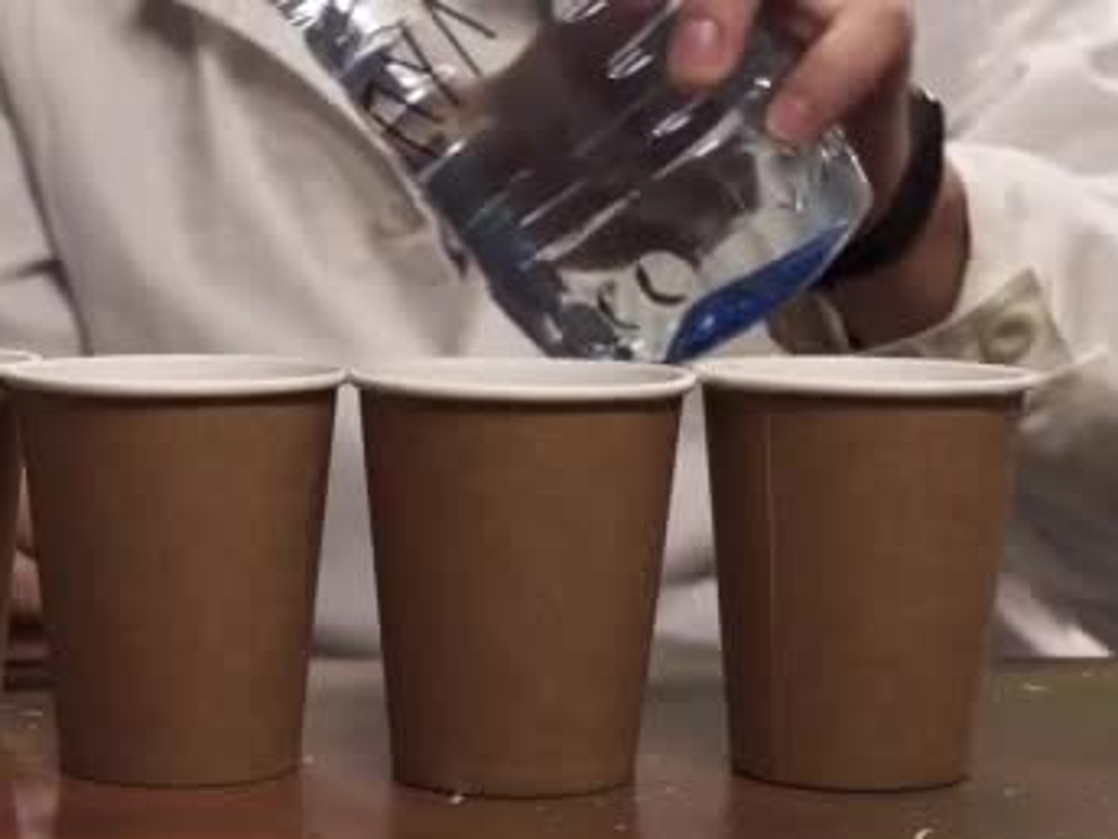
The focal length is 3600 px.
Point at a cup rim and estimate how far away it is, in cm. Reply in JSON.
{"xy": [869, 378], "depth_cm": 84.1}
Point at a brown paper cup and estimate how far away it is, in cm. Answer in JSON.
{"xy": [518, 567], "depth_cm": 80.7}
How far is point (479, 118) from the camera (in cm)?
93.9
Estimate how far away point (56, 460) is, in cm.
81.2
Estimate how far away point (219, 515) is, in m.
0.81
